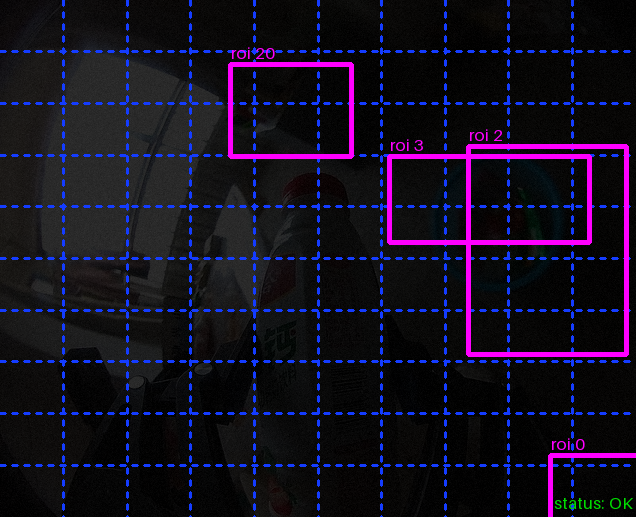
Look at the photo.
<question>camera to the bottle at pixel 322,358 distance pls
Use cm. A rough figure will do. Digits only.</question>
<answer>8</answer>
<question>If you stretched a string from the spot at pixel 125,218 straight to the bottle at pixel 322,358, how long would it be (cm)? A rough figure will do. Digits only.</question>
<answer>263</answer>
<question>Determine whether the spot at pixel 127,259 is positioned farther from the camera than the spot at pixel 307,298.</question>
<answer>yep</answer>
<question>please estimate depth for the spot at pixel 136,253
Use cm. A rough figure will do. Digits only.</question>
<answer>176</answer>
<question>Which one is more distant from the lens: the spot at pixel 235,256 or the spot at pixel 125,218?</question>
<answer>spot at pixel 125,218</answer>
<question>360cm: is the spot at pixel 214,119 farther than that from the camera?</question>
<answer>nope</answer>
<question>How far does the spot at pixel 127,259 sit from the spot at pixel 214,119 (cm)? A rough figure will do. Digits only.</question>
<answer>145</answer>
